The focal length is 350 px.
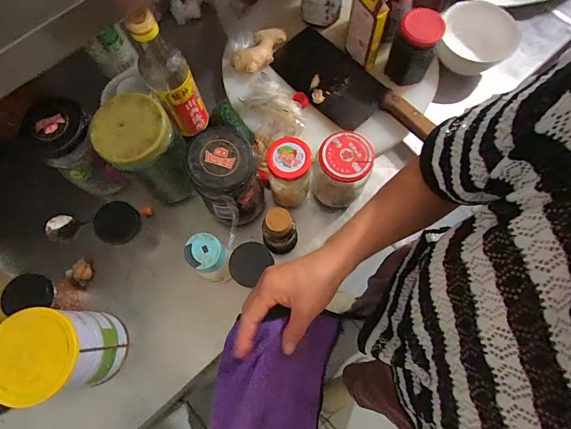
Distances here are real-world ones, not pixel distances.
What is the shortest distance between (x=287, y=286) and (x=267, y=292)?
0.020m

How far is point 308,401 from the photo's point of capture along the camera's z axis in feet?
1.241

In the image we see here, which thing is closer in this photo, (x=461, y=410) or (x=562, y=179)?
(x=562, y=179)

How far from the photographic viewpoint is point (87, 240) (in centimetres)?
55.2

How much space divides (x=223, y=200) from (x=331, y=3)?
397 mm

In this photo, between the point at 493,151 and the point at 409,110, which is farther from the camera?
the point at 409,110

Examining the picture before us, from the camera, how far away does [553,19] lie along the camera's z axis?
68.5 cm

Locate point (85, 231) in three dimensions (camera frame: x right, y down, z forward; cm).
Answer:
(-31.4, 2.7, 55.5)

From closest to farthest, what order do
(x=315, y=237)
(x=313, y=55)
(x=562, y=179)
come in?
1. (x=562, y=179)
2. (x=315, y=237)
3. (x=313, y=55)

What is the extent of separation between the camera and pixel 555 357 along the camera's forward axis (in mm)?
221

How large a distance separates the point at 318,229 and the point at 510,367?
1.121ft

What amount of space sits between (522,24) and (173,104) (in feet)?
2.235

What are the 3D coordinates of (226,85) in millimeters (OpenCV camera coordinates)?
(-101, -220, 605)

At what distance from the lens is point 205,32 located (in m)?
0.679

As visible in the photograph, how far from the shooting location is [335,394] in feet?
3.649

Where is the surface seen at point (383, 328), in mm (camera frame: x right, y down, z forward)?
(134, 155, 482)

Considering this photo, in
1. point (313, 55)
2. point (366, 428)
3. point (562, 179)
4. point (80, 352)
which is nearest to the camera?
point (562, 179)

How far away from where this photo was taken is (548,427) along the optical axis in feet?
0.701

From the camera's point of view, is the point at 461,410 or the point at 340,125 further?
the point at 340,125

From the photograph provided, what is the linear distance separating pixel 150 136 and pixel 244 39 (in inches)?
12.10

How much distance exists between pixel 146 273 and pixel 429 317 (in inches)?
17.70

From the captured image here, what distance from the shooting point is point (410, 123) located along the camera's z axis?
56.6cm

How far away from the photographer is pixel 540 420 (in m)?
0.218
